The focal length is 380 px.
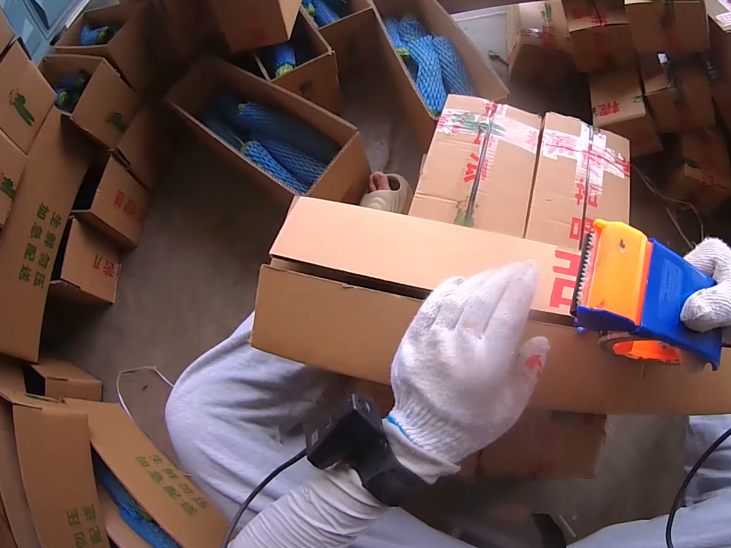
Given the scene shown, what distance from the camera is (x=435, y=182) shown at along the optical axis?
0.50 metres

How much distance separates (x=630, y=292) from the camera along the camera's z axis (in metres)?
0.17

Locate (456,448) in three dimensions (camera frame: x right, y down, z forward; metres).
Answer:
(0.059, 0.128, 0.248)

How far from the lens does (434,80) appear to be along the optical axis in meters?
0.71

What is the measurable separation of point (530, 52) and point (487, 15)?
12.44 inches

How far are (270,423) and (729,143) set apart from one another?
1095 mm

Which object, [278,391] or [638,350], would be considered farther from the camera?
[278,391]

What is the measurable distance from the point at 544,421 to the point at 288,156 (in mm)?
645

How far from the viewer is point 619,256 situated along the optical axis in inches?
6.85

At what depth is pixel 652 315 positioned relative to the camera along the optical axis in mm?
168

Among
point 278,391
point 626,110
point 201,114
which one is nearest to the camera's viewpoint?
point 278,391

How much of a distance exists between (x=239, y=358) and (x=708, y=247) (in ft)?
1.70

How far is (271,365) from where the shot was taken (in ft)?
1.59

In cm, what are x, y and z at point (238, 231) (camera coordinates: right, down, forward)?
(-29.9, -9.0, 82.8)

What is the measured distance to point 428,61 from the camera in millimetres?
732

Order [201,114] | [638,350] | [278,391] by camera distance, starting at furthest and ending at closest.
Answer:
1. [201,114]
2. [278,391]
3. [638,350]

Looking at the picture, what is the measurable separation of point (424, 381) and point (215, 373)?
0.29 m

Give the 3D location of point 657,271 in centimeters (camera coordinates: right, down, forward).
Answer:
(17.2, 0.0, 17.4)

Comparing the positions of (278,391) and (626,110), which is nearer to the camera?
(278,391)

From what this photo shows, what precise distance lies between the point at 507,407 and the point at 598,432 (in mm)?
254

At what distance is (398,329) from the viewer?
0.983 ft

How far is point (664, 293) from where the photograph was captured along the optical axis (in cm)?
17.2
